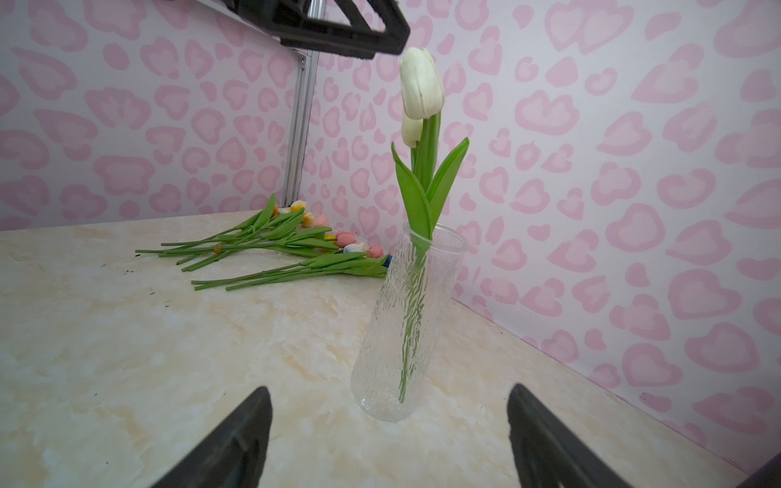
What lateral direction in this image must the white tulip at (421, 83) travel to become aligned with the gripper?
Left
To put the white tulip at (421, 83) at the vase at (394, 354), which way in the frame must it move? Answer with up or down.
Down
